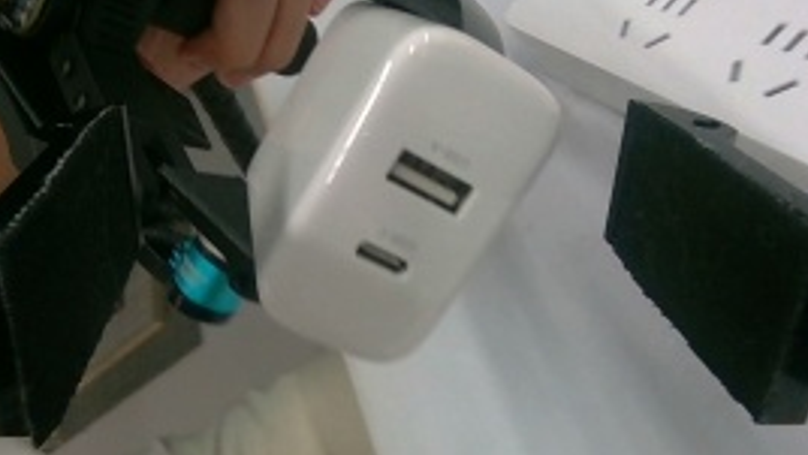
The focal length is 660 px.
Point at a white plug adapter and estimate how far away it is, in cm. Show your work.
Position in the image: (414, 128)
Endpoints: (293, 330), (470, 39)
Apparent size = sqrt((470 - 293)^2 + (330 - 39)^2) = 341 px
Real size: about 4.9 cm
Distance = focal length * real size / apparent size = 660 * 4.9 / 341 = 9.5 cm
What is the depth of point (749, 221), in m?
0.080
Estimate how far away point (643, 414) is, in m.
0.182
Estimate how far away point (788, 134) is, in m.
0.167
